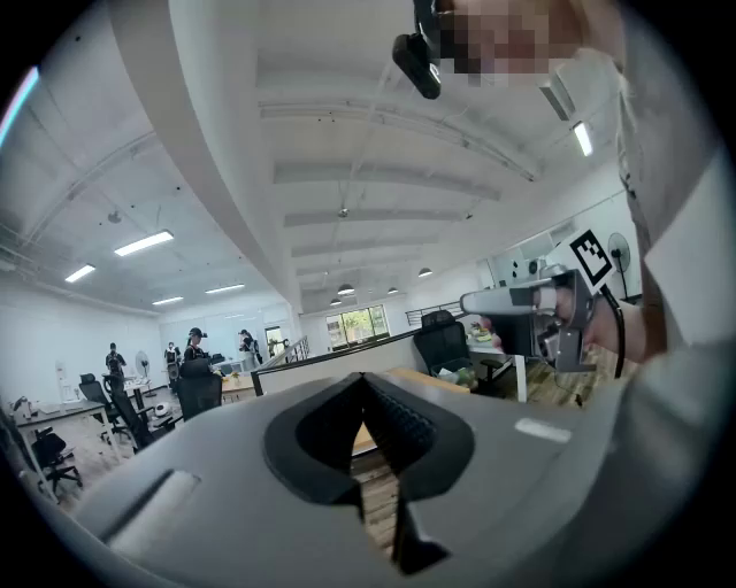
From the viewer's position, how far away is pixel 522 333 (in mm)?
178

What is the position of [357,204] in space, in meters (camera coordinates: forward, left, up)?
(3.910, 0.183, 2.108)

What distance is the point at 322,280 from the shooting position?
22.482ft

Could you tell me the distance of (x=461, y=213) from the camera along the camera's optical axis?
5299 millimetres

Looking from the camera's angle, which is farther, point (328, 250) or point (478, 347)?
point (328, 250)

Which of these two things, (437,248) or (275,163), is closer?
(275,163)

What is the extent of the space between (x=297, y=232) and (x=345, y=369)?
388.9 centimetres

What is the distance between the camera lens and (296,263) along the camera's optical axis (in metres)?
5.64

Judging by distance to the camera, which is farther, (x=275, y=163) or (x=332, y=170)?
(x=332, y=170)

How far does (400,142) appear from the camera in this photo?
2267mm

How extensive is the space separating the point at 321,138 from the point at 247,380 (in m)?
3.49

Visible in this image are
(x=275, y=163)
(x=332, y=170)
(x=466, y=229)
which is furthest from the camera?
(x=466, y=229)

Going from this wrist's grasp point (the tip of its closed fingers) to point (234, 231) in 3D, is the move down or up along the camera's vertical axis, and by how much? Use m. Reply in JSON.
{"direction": "up", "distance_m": 0.559}

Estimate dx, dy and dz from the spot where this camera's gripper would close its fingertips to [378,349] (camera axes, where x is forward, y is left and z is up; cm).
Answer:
(143.8, -12.2, -47.5)

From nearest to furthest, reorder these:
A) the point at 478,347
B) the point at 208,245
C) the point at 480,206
1. the point at 478,347
2. the point at 208,245
3. the point at 480,206

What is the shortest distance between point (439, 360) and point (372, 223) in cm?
417.3

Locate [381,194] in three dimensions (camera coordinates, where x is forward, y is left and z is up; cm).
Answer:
(370.5, -38.2, 227.4)

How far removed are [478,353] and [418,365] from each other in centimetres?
67.4

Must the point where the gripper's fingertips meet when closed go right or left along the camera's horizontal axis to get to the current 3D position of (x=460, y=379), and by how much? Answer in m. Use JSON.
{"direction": "right", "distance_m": 0.844}

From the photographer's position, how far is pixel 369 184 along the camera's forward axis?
3.27 meters

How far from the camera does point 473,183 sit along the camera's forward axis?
3.55m

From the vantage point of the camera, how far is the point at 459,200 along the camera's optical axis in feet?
14.57

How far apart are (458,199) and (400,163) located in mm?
2652

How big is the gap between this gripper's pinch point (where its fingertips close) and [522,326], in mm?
207

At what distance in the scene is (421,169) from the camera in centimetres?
296.1

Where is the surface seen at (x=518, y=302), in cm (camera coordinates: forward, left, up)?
(15.1, -16.4, -1.1)

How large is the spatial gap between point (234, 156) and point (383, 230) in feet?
15.78
